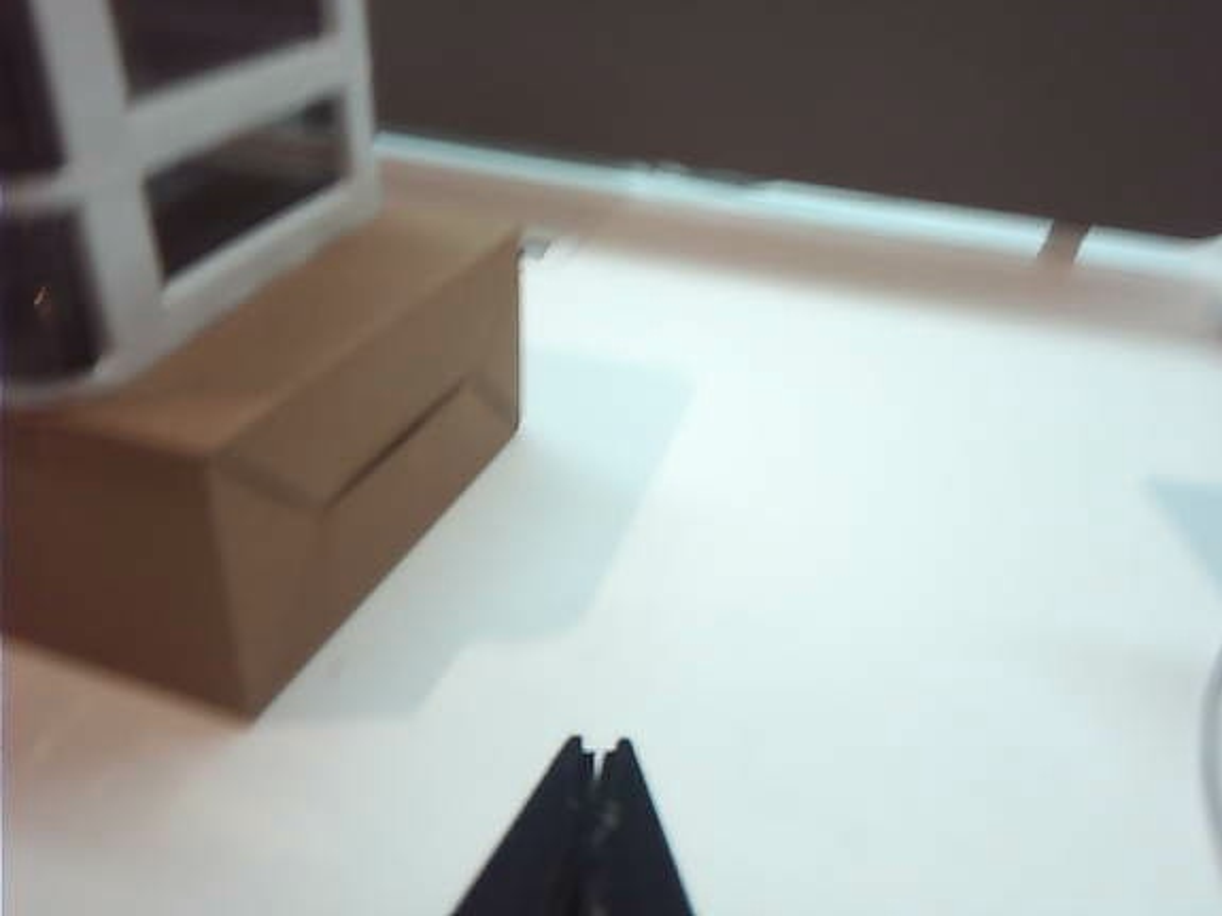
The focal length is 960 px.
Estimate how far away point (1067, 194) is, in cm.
62.3
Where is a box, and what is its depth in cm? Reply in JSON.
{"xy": [205, 513], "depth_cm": 24.3}
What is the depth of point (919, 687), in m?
0.315
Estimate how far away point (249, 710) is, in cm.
27.8
